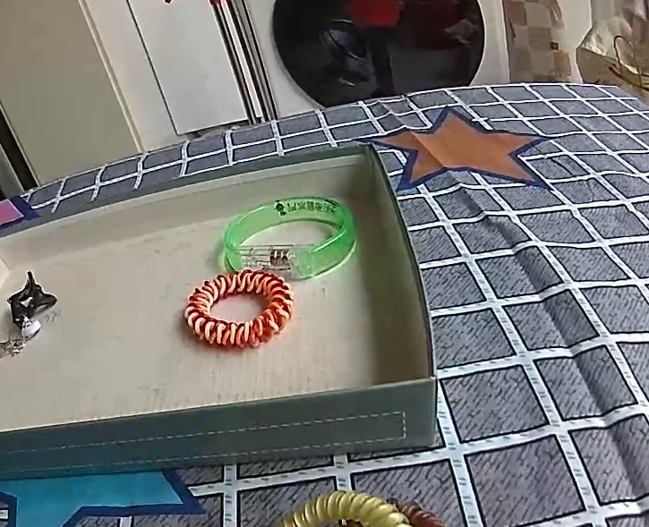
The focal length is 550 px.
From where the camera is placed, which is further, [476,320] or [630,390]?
[476,320]

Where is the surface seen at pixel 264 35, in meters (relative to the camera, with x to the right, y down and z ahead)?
(-0.118, -0.556, 1.243)

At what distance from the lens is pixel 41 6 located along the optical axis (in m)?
0.90

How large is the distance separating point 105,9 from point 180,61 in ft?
0.95

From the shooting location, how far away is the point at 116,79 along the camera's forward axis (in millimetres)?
1027

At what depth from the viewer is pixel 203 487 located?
0.20m

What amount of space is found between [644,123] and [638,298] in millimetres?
280

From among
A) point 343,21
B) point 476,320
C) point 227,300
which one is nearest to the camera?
point 476,320

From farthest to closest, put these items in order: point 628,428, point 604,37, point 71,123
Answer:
point 71,123
point 604,37
point 628,428

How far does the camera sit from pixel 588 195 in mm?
337

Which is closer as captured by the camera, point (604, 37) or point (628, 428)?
point (628, 428)

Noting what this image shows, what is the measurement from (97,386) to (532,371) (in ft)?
0.66

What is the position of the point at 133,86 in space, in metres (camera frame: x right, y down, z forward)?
(-0.399, -0.418, 1.148)

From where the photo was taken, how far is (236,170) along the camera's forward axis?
361 millimetres

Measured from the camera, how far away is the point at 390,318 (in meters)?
0.26

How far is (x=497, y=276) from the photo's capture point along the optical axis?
0.28m

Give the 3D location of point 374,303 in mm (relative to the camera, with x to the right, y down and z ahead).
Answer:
(24, 19, 269)

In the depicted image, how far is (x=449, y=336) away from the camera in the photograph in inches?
9.65

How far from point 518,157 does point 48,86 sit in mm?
964

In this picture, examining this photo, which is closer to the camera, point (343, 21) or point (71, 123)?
point (71, 123)

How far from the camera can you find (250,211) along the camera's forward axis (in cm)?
33.8

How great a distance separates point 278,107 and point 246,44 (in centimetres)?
26.4

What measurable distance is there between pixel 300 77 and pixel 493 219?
1088mm
